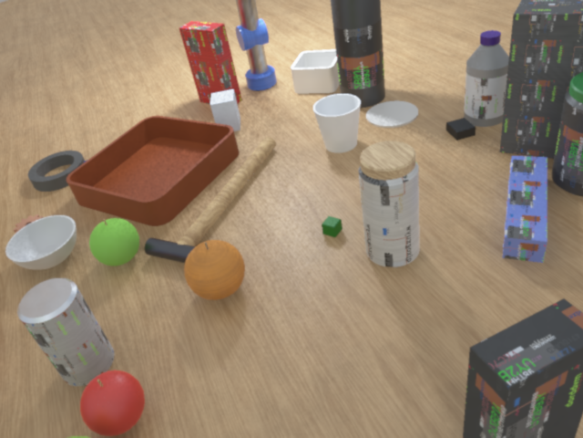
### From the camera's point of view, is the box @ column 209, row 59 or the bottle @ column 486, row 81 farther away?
the box

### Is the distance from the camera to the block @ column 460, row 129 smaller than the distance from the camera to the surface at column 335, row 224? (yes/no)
no

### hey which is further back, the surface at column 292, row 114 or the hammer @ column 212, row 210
the surface at column 292, row 114

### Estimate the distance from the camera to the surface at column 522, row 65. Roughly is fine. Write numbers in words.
seven hundred forty-five millimetres

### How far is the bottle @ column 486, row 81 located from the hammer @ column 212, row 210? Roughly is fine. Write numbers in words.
four hundred eighty-four millimetres

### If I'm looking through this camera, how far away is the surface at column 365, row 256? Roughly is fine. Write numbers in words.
seven hundred seven millimetres

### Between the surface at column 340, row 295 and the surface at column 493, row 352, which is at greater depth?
the surface at column 340, row 295

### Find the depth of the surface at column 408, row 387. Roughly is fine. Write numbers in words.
five hundred forty-seven millimetres

